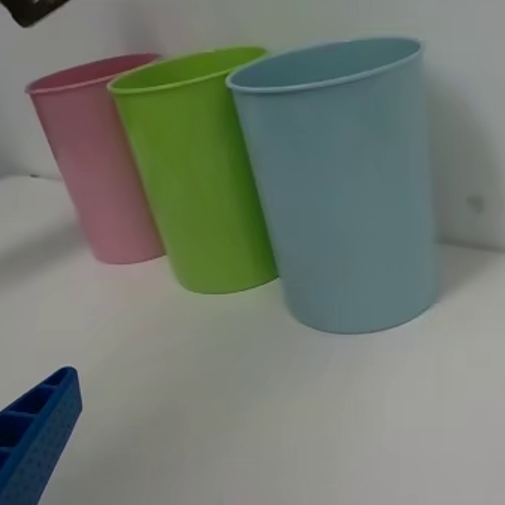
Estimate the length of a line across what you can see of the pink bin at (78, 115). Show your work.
Actual size: about 25.7 cm
Edge pixels: (91, 61), (97, 258)
Apparent size = sqrt((97 - 91)^2 + (258 - 61)^2) = 197 px
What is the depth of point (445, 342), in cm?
48.1
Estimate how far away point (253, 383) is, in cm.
47.9
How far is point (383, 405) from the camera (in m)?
0.43
